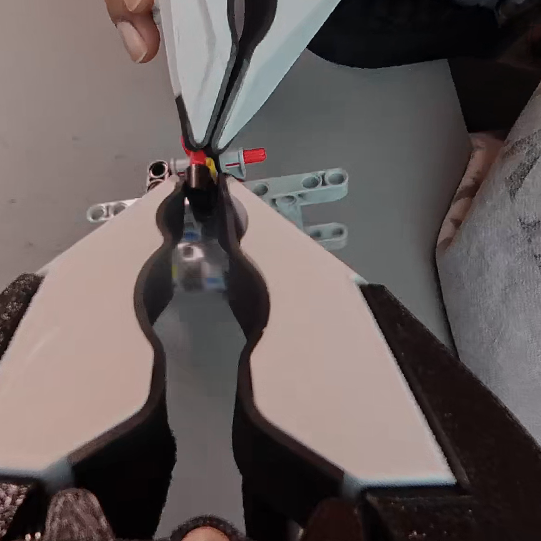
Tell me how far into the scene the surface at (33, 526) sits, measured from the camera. Roughly 0.060 m.
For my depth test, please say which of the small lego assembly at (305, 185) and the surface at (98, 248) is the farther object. The small lego assembly at (305, 185).
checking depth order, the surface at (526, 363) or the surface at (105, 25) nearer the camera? The surface at (526, 363).
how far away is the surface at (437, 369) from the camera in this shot Roughly 0.084 m.
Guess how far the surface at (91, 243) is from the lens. Roughly 0.100 m.
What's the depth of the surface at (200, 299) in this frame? Roughly 0.209 m.
